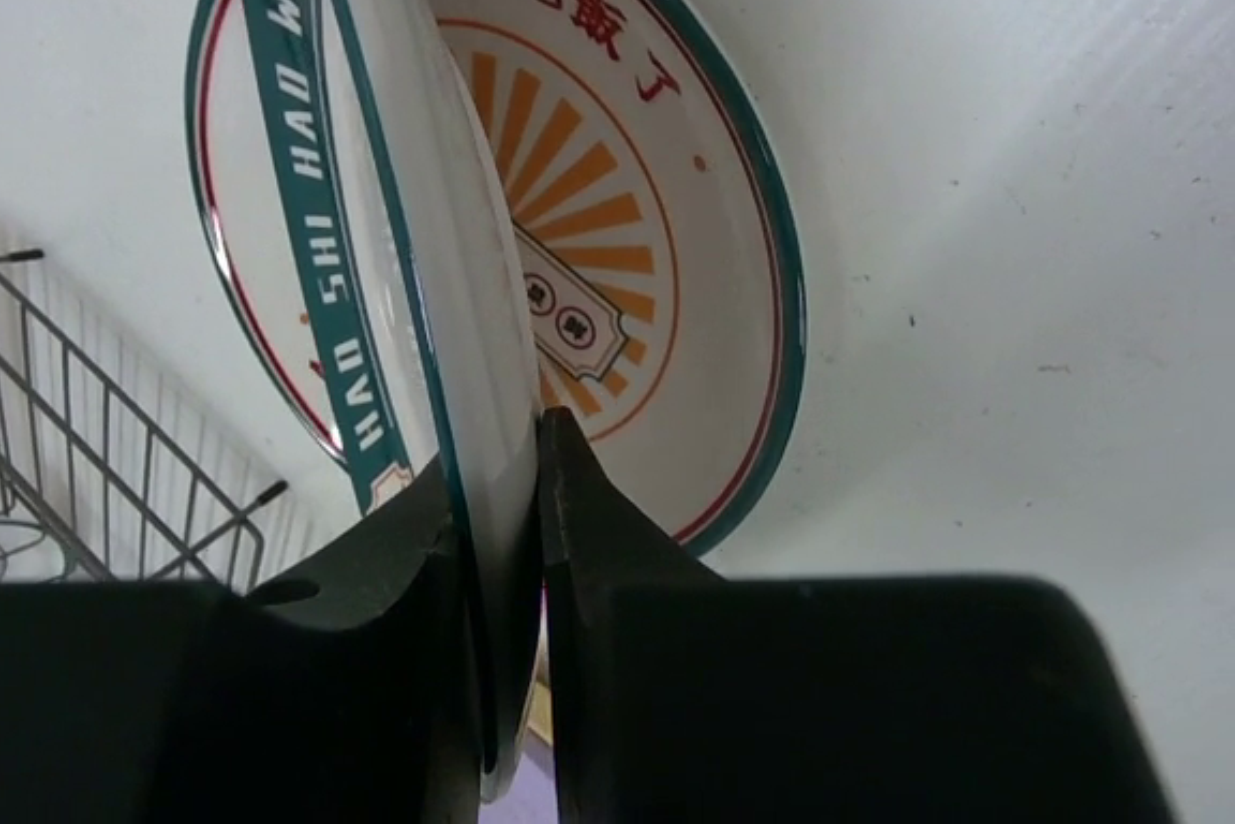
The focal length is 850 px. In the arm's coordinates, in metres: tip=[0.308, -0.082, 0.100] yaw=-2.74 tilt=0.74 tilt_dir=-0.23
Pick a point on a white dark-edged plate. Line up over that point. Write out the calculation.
White dark-edged plate: at (356, 224)
Spot straight below the gripper: (699, 292)
Offset right in the image ≈ -0.093 m
Offset up in the image ≈ 0.005 m
Image right, in the arm's axes = (cos(yaw), sin(yaw)) = (cos(-2.74), sin(-2.74)) = (-0.920, -0.391)
Image up, in the arm's axes = (-sin(yaw), cos(yaw)) = (0.391, -0.920)
Move = offset right × image right + offset up × image up = -0.093 × (-0.920, -0.391) + 0.005 × (0.391, -0.920) = (0.088, 0.032) m
Target = tip + move = (0.308, -0.082) + (0.088, 0.032) = (0.396, -0.050) m
Distance to move = √(0.088² + 0.032²) = 0.094 m
Lined up to begin with (within 0.02 m)? 0.094 ≥ 0.02, so no
